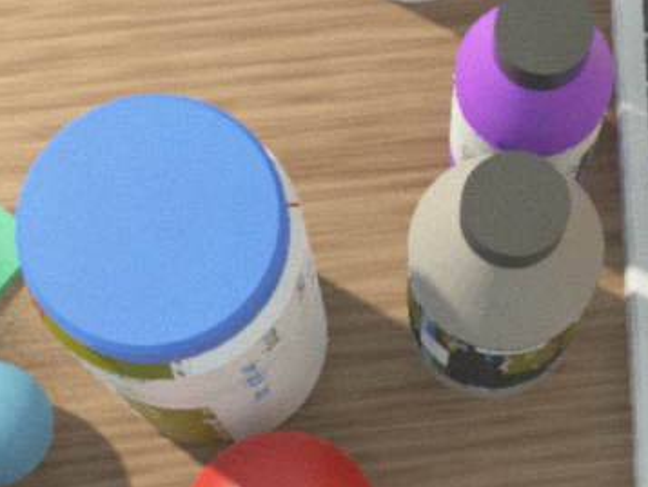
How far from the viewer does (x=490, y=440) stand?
1.626ft

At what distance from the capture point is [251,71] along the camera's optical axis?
541mm

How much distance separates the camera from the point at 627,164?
509mm

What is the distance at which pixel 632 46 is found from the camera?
52.1cm

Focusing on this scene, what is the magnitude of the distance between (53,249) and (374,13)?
211 mm

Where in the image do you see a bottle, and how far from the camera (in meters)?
(500, 271), 0.396 meters

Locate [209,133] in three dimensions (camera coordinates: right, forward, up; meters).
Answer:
(-0.030, 0.383, 0.029)

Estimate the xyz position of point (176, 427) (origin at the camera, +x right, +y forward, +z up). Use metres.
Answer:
(-0.048, 0.465, -0.060)

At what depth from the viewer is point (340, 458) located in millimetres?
453

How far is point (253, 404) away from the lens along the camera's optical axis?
0.45 m

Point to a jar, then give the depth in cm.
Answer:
(175, 266), 37.3 cm

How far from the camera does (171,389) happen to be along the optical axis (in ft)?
1.31

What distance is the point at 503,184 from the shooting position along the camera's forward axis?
1.265 ft
